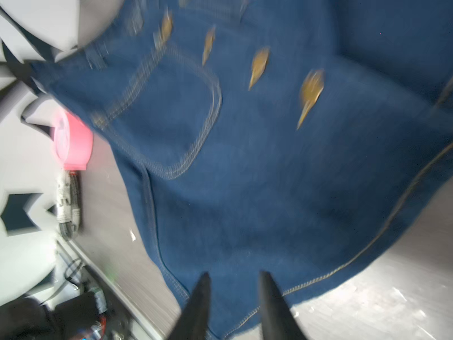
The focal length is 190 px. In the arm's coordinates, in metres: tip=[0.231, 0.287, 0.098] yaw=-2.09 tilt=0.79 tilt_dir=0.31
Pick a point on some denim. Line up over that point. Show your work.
Denim: pixel (251, 195)
Where the gripper would land: (286, 243)
Offset right in the picture ≈ -0.032 m
Offset up in the picture ≈ 0.032 m
Picture right, in the arm's axes = (cos(yaw), sin(yaw)) = (cos(-2.09), sin(-2.09)) = (-0.496, -0.868)
Picture up, in the arm's axes = (-sin(yaw), cos(yaw)) = (0.868, -0.496)
Move = offset right × picture right + offset up × picture up = -0.032 × (-0.496, -0.868) + 0.032 × (0.868, -0.496) = (0.044, 0.012) m
Target = tip + move = (0.231, 0.287) + (0.044, 0.012) = (0.275, 0.299) m
Distance to move = √(0.044² + 0.012²) = 0.046 m
Lined up before moving (within 0.02 m)? 0.046 ≥ 0.02, so no
